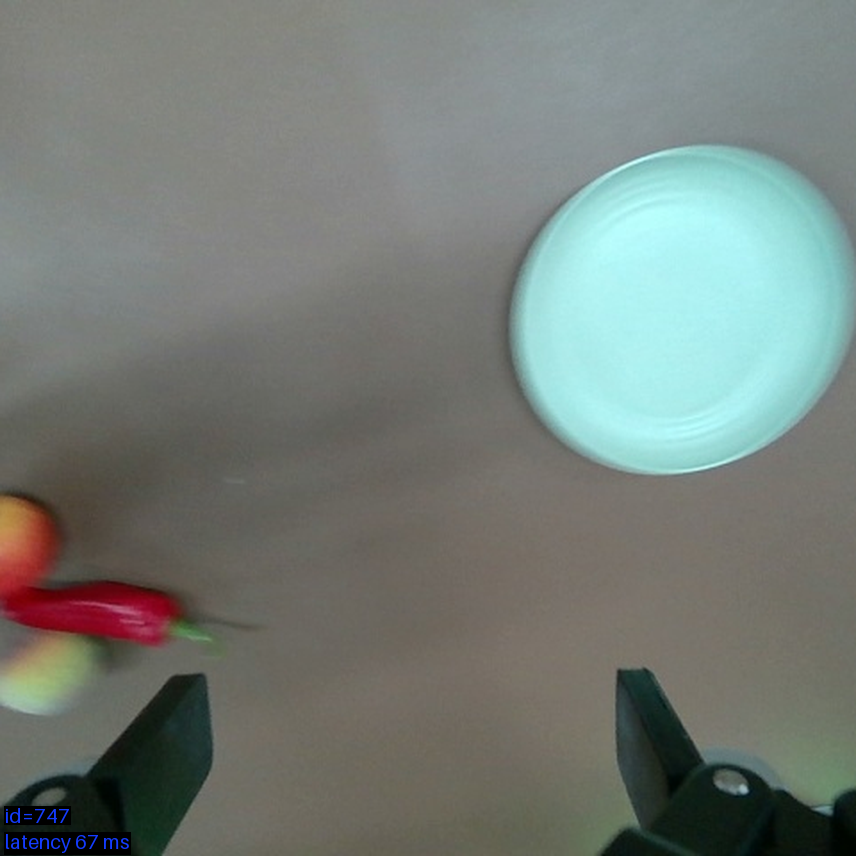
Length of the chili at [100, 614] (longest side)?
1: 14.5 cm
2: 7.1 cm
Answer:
1
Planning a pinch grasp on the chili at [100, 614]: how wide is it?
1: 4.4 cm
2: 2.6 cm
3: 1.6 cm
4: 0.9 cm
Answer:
1
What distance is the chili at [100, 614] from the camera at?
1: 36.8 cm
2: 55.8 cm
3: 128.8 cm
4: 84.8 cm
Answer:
2
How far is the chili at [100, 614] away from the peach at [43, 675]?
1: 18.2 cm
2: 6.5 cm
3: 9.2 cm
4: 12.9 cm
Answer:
2
